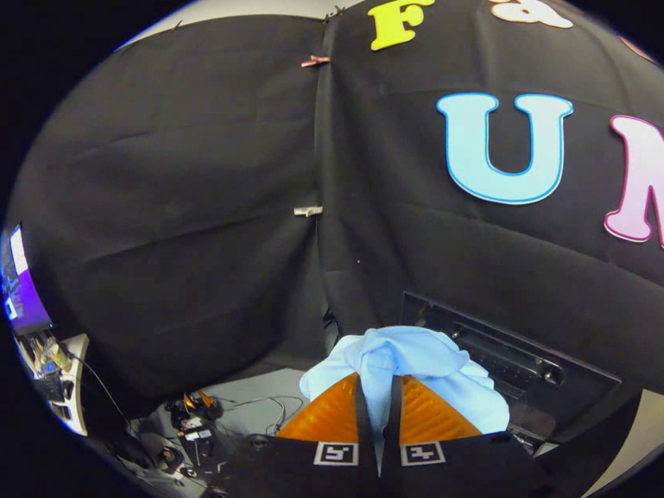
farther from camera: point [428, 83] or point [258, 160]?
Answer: point [258, 160]
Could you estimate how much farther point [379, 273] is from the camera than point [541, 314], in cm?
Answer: 46.7
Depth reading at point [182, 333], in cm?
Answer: 81.3
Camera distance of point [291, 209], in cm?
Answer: 95.2
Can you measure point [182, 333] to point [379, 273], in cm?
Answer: 79.2
